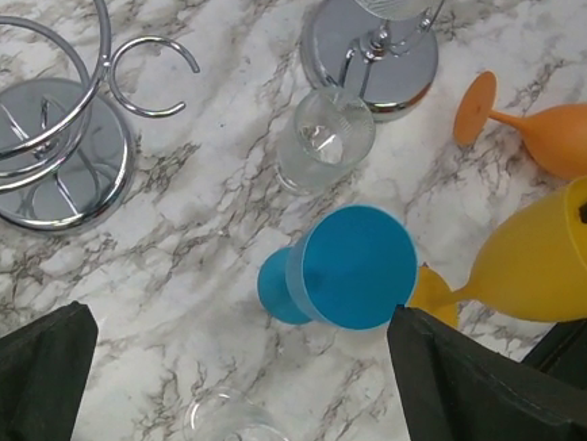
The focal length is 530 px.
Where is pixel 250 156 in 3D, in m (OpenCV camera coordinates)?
(-0.043, -0.063, 0.528)

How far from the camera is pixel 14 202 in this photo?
0.447m

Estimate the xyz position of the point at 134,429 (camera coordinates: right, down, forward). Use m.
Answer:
(-0.141, 0.185, 0.451)

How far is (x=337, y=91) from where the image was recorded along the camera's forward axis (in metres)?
0.438

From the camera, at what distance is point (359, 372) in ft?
1.673

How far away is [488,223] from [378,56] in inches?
8.32

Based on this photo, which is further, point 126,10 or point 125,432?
point 126,10

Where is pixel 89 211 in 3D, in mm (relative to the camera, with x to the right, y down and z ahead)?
(-182, -8, 464)

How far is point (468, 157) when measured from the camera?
0.585 metres

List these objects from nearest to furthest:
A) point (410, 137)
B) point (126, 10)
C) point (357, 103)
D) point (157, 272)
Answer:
point (357, 103), point (157, 272), point (126, 10), point (410, 137)

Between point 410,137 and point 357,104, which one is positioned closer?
point 357,104

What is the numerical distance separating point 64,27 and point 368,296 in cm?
38.9

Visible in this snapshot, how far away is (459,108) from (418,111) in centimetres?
4.5

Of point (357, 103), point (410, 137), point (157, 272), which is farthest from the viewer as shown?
point (410, 137)

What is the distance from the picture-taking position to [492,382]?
0.089m

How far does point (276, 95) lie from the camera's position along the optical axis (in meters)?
0.547

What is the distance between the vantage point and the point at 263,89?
1.789 feet

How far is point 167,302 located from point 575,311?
1.072 ft

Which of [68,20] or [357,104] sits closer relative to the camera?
[357,104]

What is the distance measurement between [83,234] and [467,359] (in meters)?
0.437

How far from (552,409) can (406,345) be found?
0.058 metres

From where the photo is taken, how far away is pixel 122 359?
461mm

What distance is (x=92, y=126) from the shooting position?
18.83 inches
